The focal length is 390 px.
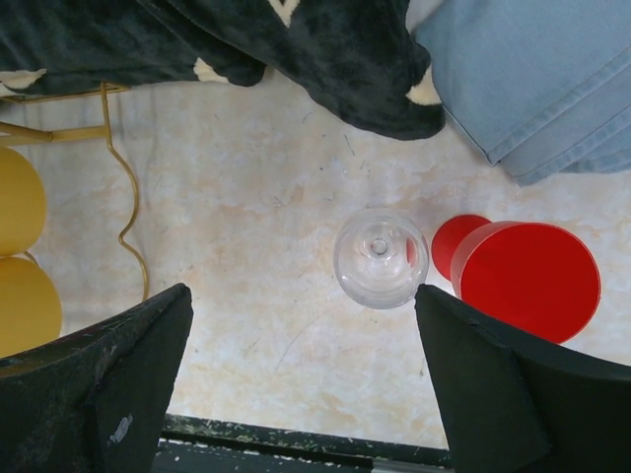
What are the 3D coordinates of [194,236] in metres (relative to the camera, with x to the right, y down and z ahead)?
(-0.141, -0.003, 0.451)

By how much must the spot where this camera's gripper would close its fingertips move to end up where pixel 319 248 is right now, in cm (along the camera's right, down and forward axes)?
(0.9, -1.0, 28.0)

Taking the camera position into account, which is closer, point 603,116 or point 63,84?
point 603,116

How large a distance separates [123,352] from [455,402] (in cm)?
9.1

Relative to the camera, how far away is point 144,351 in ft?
0.343

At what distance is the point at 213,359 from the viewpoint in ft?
1.513

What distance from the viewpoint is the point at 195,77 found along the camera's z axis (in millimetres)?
393

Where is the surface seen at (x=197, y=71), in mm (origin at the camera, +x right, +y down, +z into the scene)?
(-116, -166, 378)

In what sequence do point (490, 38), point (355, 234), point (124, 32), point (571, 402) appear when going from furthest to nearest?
point (490, 38)
point (124, 32)
point (355, 234)
point (571, 402)

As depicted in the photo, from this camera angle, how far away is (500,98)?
1.144ft

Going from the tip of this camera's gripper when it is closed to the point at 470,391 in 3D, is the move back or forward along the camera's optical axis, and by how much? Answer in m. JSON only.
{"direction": "back", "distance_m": 0.049}

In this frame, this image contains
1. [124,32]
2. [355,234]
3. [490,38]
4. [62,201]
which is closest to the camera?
[355,234]

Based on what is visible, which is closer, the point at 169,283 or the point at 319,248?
the point at 319,248

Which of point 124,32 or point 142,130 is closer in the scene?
point 124,32

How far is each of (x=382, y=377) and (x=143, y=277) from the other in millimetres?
305

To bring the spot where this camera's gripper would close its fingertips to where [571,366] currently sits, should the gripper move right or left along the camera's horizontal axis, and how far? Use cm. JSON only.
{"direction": "right", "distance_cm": 5.2}

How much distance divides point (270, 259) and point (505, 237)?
26.2 cm

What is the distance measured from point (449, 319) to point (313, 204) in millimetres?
319

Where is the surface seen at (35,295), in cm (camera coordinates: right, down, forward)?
(-19.9, 3.9, 27.2)

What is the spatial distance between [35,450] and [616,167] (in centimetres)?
42.8

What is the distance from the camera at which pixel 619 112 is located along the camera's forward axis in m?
0.331

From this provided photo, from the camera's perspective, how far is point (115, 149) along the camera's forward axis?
1.499 feet

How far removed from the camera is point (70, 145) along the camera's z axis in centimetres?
46.6

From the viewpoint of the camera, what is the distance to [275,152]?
0.427m

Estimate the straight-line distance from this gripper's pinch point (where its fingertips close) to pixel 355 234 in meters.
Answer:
0.101

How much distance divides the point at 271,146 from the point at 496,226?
0.259 m

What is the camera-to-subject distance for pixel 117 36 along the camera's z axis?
1.073ft
